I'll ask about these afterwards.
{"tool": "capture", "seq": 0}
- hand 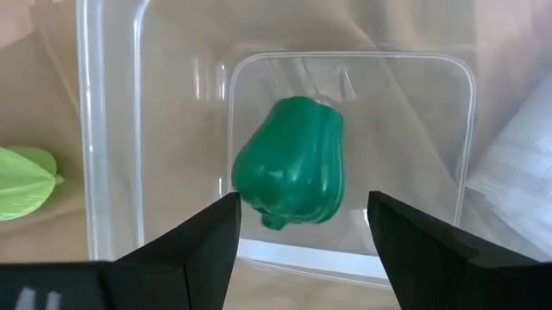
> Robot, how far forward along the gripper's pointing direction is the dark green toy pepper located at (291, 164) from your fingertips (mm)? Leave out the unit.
8
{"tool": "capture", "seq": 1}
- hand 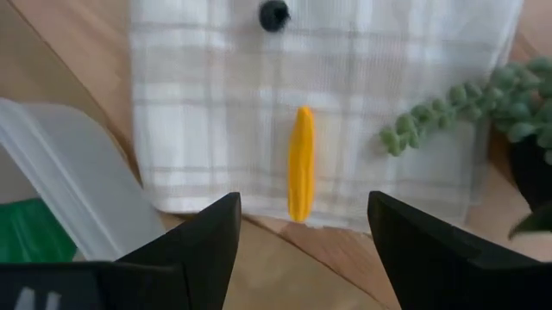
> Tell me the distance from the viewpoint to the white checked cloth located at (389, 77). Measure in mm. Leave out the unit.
148
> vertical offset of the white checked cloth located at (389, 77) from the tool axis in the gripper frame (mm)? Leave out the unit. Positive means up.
42
